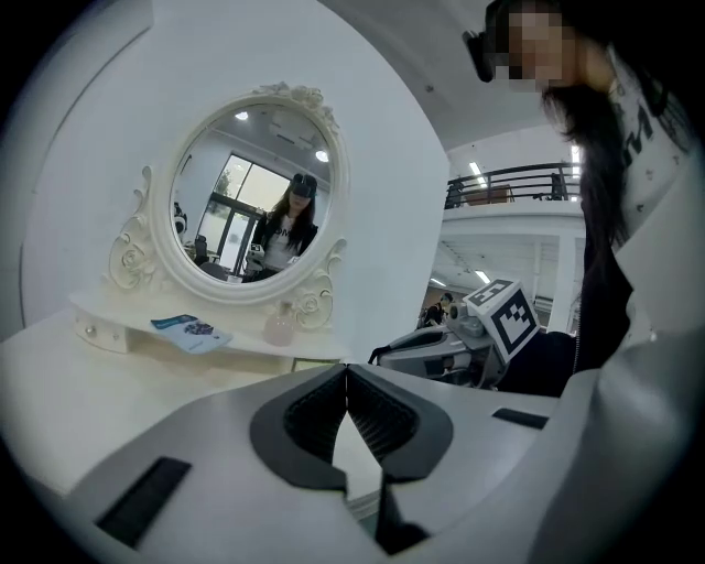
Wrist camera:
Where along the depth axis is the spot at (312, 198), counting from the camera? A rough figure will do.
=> 47 centimeters
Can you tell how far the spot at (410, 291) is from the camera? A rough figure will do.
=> 80 centimeters
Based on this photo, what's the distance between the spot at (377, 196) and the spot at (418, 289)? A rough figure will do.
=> 51 centimeters
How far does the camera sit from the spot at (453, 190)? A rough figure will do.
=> 288 centimeters
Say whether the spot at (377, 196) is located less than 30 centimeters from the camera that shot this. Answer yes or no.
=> no
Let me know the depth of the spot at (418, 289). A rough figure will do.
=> 84 centimeters
